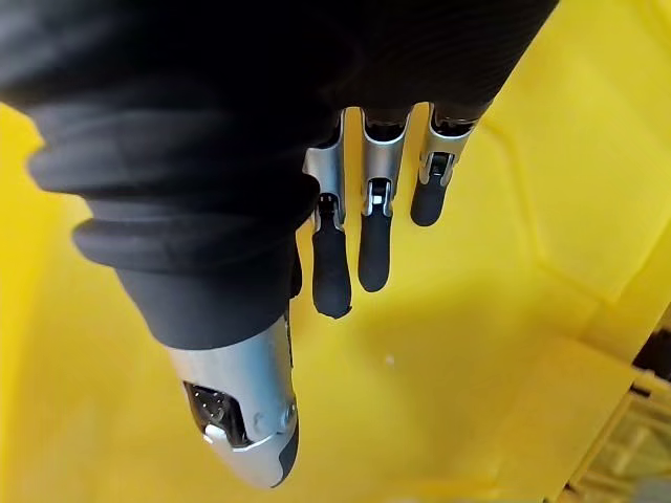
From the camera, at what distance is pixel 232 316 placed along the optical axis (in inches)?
2.67

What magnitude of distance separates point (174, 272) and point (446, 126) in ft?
0.33

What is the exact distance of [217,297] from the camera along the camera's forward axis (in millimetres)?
64

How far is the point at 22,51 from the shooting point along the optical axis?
1.70 inches

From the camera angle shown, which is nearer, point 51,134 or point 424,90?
point 51,134

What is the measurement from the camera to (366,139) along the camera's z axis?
0.351ft

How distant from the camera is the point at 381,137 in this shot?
0.366 ft

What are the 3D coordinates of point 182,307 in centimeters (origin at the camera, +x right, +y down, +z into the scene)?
(-2.9, 0.9, 6.5)

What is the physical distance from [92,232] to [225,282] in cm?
2.5

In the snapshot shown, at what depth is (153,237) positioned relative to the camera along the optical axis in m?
0.06

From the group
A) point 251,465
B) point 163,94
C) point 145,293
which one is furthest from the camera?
point 251,465

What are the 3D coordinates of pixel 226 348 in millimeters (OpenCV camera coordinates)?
(-22, 19, 70)

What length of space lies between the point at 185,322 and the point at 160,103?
0.04 metres

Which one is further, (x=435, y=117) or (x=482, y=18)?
(x=435, y=117)

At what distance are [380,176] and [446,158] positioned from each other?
0.03m

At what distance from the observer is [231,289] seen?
6.4 centimetres

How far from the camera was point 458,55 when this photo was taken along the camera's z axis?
6.5cm

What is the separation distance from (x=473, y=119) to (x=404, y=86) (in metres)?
0.04

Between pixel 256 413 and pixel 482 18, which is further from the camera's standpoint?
pixel 256 413

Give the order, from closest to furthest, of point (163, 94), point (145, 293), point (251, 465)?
point (163, 94) < point (145, 293) < point (251, 465)

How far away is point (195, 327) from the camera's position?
6.7cm

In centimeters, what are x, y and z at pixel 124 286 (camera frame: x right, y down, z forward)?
(-4.1, 0.5, 6.5)

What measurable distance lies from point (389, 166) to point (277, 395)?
8.9 cm
